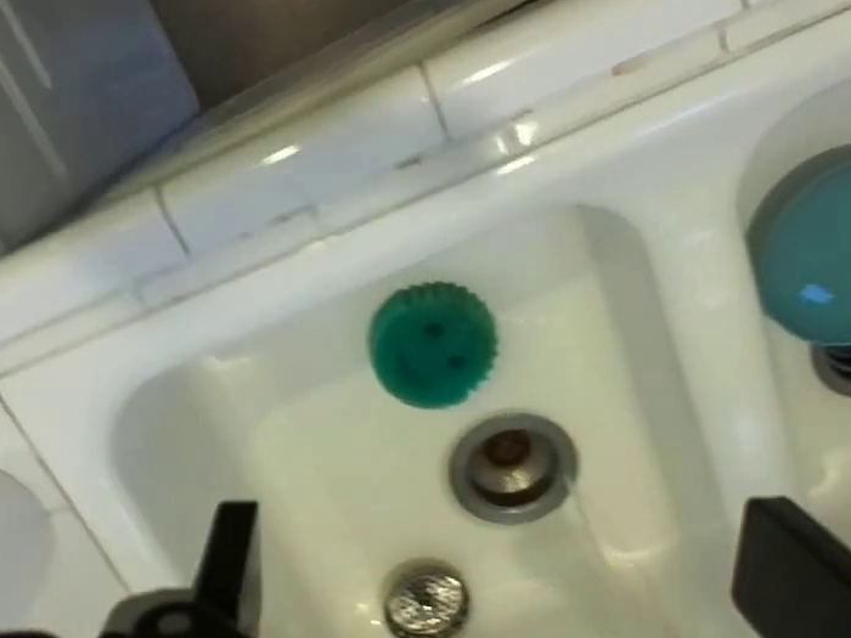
[request] Width of the green round scrubber please. Report lengths in meters. Reply in plain English.
[reply] Just about 0.101 m.
[request] Looking at this photo, what's the depth of the green round scrubber? Report lengths in meters. Reply in plain English.
[reply] I'd estimate 0.699 m.
